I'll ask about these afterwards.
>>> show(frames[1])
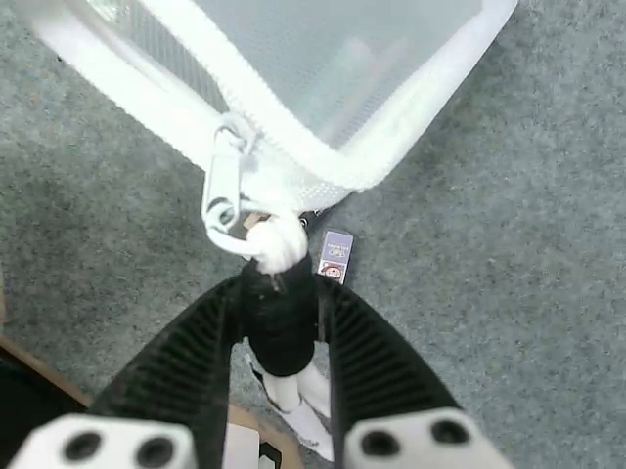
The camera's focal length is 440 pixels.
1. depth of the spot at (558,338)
28.0 centimetres
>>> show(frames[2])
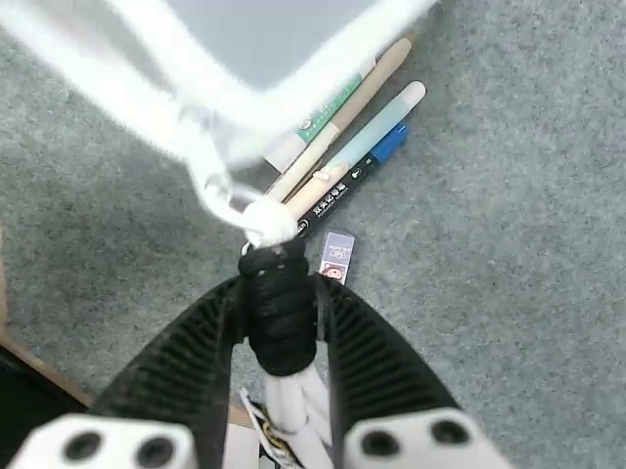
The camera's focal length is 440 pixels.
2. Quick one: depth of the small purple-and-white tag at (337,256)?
26.1 centimetres
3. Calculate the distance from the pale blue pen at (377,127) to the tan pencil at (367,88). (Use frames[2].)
2.2 centimetres
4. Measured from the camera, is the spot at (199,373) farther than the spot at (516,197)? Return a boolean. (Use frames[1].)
false
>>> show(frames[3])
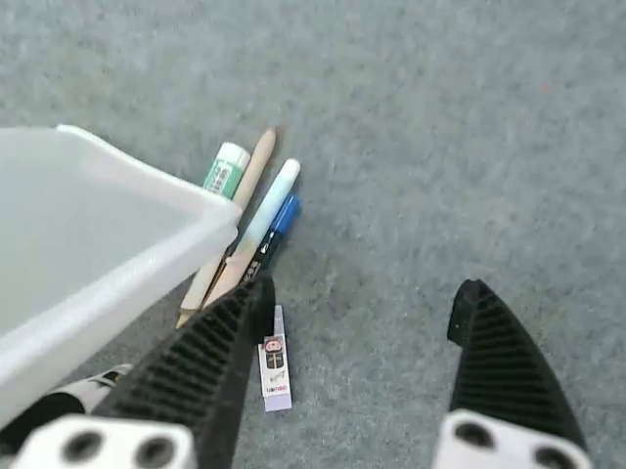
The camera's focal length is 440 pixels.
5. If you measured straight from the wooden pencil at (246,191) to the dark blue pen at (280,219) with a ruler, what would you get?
2.7 centimetres
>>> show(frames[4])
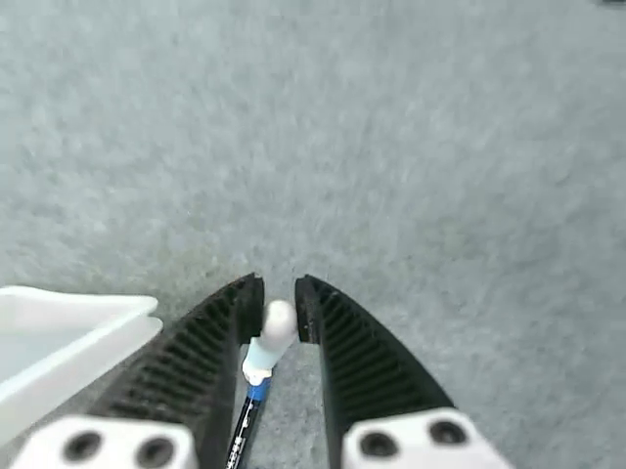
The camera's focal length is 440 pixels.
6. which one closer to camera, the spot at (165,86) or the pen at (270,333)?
the pen at (270,333)
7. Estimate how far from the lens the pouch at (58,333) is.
27.2 centimetres
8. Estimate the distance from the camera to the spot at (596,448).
28.4 centimetres
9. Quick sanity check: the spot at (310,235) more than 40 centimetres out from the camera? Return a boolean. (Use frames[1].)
false
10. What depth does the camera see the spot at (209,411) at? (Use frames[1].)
8.6 centimetres
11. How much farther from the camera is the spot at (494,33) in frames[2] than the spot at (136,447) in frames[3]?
18.0 centimetres
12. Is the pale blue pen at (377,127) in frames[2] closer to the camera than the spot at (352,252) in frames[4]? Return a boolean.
true
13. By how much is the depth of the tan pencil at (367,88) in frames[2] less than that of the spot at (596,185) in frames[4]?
5.4 centimetres
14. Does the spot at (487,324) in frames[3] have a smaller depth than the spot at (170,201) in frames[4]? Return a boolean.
true
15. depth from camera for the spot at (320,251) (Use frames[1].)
26.1 centimetres
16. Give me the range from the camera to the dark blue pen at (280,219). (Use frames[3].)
27.6 centimetres
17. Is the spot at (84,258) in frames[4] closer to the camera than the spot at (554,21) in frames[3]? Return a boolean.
true
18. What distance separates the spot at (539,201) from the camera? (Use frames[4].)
29.9 centimetres
